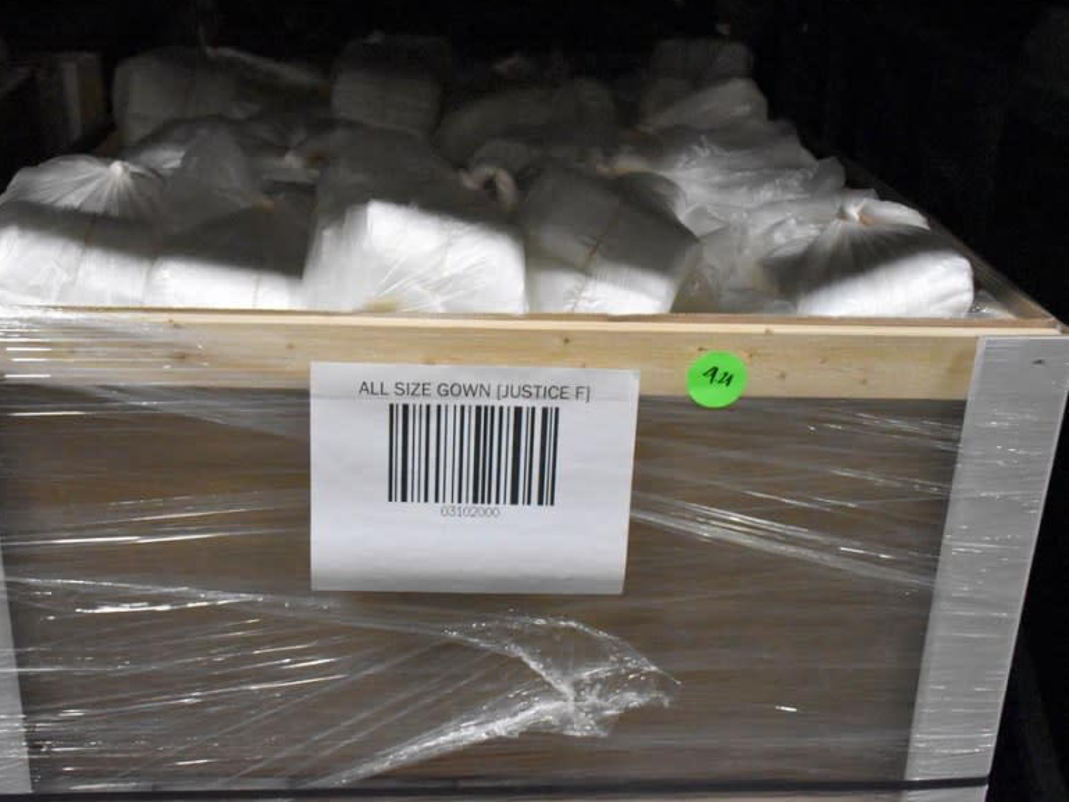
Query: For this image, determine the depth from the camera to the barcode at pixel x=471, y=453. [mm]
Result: 1604 millimetres
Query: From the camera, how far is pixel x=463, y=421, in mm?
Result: 1591 millimetres
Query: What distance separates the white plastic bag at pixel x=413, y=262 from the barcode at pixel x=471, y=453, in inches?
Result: 6.9 inches
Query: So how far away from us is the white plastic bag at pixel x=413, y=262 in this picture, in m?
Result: 1.602 metres
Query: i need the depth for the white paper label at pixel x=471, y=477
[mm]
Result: 1612 millimetres
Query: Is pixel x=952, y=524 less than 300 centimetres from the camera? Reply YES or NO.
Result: YES
